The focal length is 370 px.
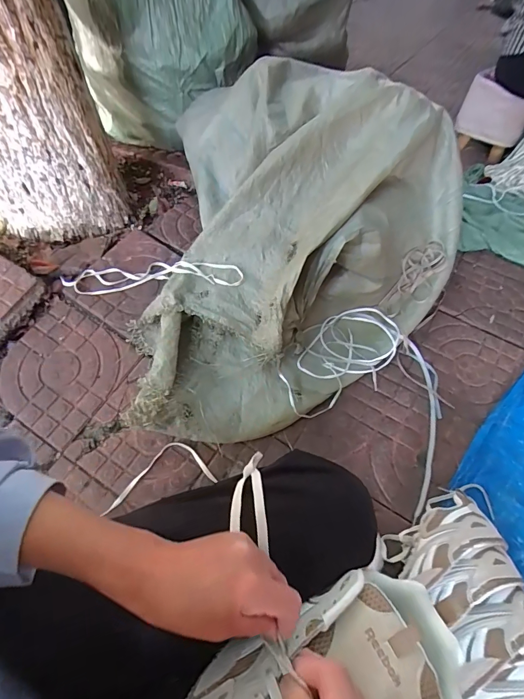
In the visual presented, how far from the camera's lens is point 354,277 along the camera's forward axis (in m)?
0.83

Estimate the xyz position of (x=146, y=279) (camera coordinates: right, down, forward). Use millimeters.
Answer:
(-278, -168, 893)

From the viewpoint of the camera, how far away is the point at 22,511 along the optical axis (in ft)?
0.84

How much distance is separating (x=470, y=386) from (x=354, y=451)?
1.035 feet

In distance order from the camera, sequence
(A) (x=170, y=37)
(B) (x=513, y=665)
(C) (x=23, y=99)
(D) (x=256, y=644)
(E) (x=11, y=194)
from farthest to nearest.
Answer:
(A) (x=170, y=37), (E) (x=11, y=194), (C) (x=23, y=99), (B) (x=513, y=665), (D) (x=256, y=644)

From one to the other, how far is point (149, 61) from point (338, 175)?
642mm

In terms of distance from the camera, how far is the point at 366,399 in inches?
31.54

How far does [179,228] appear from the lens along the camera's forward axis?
0.99 m

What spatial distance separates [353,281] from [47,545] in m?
0.74

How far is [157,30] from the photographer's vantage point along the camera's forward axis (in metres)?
1.02

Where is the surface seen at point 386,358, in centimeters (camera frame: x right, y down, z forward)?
(27.6, 2.0, 82.3)

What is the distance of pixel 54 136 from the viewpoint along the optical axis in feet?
2.57

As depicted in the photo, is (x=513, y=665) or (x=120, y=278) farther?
(x=120, y=278)

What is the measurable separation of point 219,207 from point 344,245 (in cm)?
32.7

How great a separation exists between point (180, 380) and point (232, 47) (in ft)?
3.34

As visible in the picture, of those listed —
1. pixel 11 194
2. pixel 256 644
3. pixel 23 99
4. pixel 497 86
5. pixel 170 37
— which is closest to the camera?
pixel 256 644

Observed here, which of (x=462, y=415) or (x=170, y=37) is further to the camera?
(x=170, y=37)

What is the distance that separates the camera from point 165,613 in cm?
23.9

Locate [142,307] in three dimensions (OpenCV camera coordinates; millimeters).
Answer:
(-279, -99, 868)

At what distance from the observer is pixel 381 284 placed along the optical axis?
82.4 centimetres

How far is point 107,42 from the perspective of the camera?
98.3cm

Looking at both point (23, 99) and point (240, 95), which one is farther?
point (240, 95)

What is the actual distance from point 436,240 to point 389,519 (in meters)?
0.62
